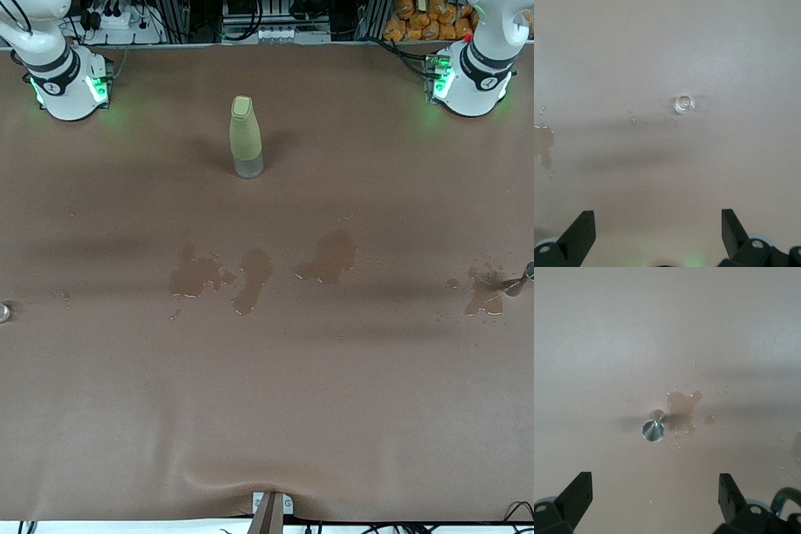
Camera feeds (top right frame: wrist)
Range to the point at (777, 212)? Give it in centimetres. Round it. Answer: Close to 66 centimetres.
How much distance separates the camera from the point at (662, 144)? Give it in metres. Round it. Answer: About 0.63 metres.
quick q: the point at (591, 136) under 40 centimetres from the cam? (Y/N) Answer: N
